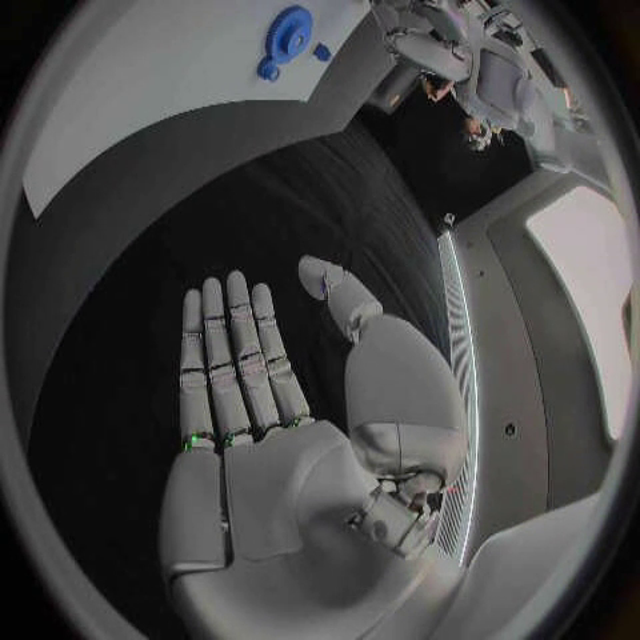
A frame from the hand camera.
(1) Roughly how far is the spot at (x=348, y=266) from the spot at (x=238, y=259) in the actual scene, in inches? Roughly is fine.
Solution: 22 inches
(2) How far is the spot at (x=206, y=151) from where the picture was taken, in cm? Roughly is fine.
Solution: 16 centimetres
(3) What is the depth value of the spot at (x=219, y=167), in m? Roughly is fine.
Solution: 0.21 metres
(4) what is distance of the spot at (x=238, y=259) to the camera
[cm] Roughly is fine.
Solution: 56 centimetres
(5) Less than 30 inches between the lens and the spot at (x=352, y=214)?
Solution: nope
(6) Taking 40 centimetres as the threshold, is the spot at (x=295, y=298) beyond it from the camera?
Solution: yep
